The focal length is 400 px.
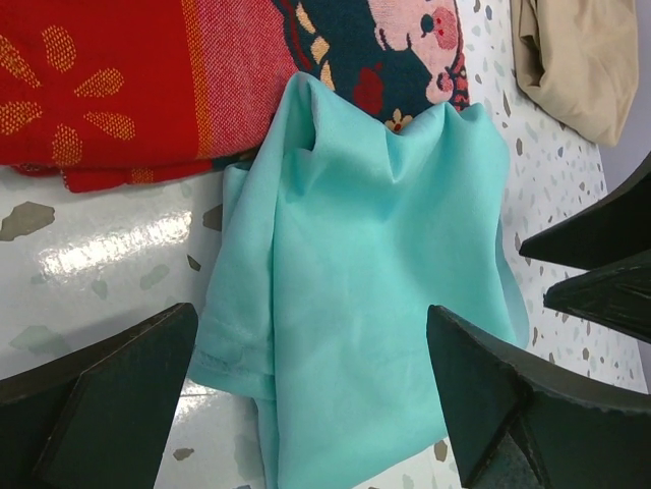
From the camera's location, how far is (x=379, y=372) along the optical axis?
0.714 feet

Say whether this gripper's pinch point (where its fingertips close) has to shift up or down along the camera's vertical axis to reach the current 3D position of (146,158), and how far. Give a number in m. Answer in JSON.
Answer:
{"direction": "up", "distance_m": 0.057}

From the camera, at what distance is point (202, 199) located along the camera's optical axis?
190mm

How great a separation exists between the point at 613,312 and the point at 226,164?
221 mm

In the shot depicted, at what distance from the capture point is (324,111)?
160 mm

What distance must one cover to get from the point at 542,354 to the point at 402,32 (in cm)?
34.4

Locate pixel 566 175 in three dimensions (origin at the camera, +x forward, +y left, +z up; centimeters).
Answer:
(48.1, -28.6, 8.8)

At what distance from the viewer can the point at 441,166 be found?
21.4cm

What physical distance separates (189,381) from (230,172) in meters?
0.096

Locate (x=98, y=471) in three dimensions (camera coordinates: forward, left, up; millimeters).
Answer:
(85, 51, -48)

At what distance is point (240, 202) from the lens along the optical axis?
0.172 meters

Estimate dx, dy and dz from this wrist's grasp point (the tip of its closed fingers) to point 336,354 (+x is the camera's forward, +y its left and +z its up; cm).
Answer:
(5.1, -1.0, -2.9)

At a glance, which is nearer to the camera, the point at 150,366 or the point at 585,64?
the point at 150,366

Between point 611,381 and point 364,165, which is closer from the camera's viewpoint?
point 364,165

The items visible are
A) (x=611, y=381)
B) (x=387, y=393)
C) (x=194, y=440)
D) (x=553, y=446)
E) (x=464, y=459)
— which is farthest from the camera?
(x=611, y=381)

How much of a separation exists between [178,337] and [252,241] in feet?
0.184

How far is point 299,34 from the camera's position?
0.592ft

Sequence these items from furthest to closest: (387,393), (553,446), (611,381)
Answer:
1. (611,381)
2. (387,393)
3. (553,446)

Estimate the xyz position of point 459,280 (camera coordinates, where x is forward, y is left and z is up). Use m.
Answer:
(0.224, -0.072, -0.019)

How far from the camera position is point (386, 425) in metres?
0.210

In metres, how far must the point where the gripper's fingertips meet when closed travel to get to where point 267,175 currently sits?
0.064

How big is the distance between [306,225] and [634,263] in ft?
0.568

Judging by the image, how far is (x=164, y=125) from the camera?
0.466 feet

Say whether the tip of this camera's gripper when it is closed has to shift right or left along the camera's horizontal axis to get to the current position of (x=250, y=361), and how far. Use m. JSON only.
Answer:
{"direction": "left", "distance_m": 0.029}

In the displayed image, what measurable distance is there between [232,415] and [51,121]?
144 millimetres

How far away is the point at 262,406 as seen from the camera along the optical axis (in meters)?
0.188
